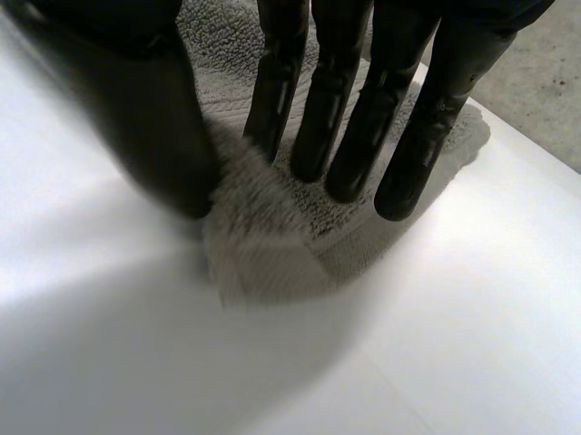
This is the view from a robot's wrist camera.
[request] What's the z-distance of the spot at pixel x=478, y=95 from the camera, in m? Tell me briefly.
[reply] Seen from the camera, the spot at pixel x=478, y=95 lies at a depth of 0.553 m.
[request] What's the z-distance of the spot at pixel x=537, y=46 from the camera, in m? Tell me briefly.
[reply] Seen from the camera, the spot at pixel x=537, y=46 lies at a depth of 0.492 m.
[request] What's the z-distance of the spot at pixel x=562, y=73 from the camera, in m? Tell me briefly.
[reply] Seen from the camera, the spot at pixel x=562, y=73 lies at a depth of 0.482 m.
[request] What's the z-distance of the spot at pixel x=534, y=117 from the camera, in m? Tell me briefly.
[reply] Seen from the camera, the spot at pixel x=534, y=117 lies at a depth of 0.514 m.
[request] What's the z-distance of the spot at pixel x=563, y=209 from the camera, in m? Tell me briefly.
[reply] Seen from the camera, the spot at pixel x=563, y=209 lies at a depth of 0.412 m.
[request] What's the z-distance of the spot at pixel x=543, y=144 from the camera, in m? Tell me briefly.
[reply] Seen from the camera, the spot at pixel x=543, y=144 lies at a depth of 0.513 m.
